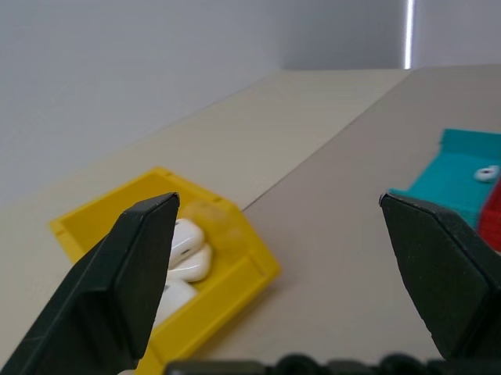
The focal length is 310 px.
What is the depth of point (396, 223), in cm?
9.3
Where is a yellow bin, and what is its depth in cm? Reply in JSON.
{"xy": [244, 266], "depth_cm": 22.2}
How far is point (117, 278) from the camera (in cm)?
6.1
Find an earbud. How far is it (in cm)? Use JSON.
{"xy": [190, 269], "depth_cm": 24.6}
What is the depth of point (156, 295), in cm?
7.8
